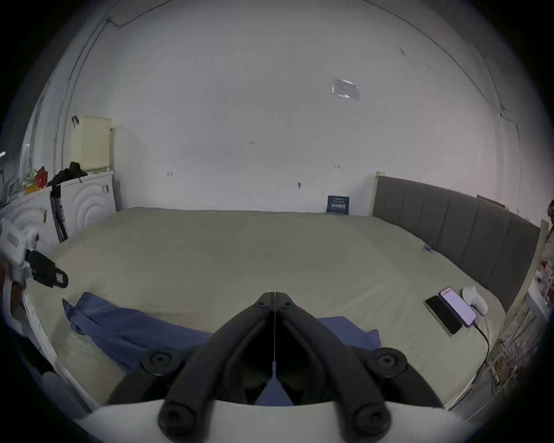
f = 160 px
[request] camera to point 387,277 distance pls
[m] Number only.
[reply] 0.417
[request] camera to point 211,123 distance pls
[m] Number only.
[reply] 0.949
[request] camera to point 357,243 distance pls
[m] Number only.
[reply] 0.639
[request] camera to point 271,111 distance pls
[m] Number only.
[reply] 0.949
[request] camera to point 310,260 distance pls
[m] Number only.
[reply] 0.524
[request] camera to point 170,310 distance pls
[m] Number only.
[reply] 0.277
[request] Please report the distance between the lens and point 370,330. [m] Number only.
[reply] 0.257
